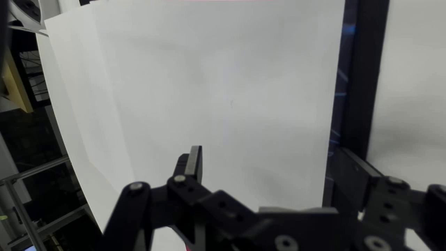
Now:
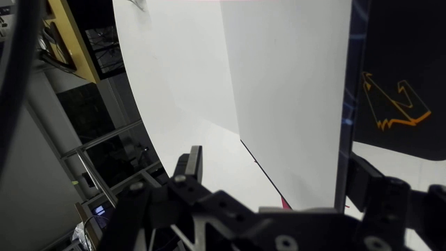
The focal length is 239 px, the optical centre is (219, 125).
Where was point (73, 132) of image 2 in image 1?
[9, 158]
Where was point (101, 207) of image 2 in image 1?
[32, 248]
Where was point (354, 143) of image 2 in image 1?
hidden
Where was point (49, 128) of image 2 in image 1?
out of view
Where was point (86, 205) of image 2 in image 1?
[9, 248]
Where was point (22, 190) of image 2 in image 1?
out of view
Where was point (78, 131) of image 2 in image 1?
[15, 157]
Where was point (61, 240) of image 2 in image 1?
out of view
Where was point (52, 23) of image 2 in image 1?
out of view
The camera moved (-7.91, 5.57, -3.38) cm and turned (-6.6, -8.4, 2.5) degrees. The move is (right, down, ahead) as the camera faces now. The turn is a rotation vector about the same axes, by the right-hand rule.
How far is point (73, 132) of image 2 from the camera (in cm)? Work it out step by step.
Match in image 1: (9, 158)
Lens distortion: small
With the camera's turn undone = (9, 158) rotated by (6.6, 8.4, -2.5) degrees = (67, 136)
Parallax in x = 67 - 73 = -6 px, too small to triangulate
Estimated depth ~ 403.3 cm
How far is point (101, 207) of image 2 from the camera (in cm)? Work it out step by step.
Match in image 1: (32, 248)
Lens distortion: small
With the camera's turn undone = (32, 248) rotated by (6.6, 8.4, -2.5) degrees = (94, 212)
Parallax in x = 94 - 101 = -7 px, too small to triangulate
Estimated depth ~ 379.2 cm
